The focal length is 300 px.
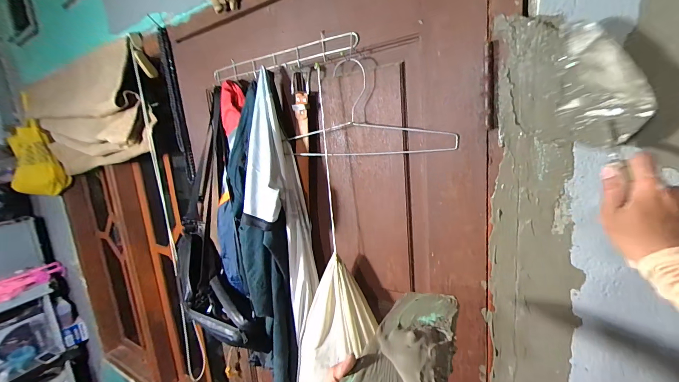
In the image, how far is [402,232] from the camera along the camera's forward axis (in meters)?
0.624

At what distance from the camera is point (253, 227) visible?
0.654m

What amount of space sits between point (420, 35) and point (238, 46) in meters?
0.453

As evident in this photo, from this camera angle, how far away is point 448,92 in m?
0.516

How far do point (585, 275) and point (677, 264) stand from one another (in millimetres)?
205

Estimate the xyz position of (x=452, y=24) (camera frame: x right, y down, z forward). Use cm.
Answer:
(18.7, -27.6, 49.3)

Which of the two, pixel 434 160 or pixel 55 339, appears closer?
pixel 434 160

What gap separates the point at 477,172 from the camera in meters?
0.518

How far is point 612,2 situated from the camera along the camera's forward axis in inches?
15.24

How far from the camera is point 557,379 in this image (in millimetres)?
516

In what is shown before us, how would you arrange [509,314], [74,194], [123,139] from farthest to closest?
[74,194] → [123,139] → [509,314]

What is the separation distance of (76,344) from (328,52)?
254.7 centimetres

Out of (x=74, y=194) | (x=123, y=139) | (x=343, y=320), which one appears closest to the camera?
(x=343, y=320)

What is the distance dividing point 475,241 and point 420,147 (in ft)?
0.662

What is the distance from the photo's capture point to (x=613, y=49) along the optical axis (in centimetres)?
36.9

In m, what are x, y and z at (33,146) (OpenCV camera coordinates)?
(-1.428, -0.209, 1.387)

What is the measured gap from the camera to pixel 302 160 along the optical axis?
0.687 m

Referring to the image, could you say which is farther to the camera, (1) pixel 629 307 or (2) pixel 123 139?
(2) pixel 123 139

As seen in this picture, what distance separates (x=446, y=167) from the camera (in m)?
0.543

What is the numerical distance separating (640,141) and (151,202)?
1646mm

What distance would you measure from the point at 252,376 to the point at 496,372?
2.581ft

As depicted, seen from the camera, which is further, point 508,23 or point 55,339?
point 55,339

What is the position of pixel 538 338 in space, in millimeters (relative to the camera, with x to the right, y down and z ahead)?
(349, 259, 522)
